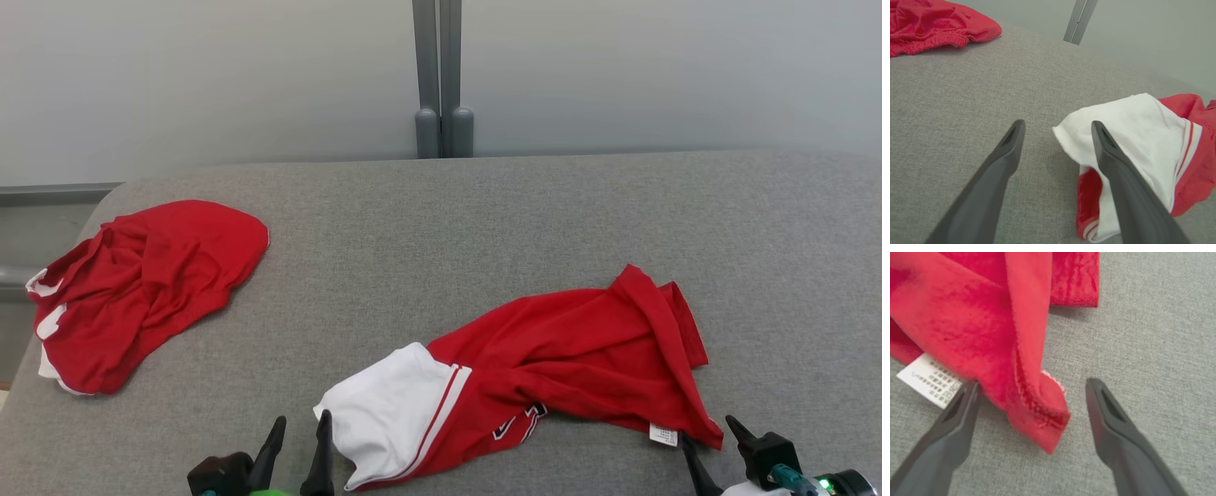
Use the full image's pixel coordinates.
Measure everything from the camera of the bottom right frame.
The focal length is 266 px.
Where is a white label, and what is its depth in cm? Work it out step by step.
Position in the image: (930, 380)
Edges: (919, 393), (940, 364)
Span in pixels = √((940 − 919)² + (393 − 364)²) = 36 px
Physical span ≈ 1.5 cm
Depth = focal length × physical span / span in pixels = 266 × 1.5 / 36 = 11.1 cm
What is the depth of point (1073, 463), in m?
0.119
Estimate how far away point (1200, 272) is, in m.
0.217
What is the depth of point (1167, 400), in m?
0.142
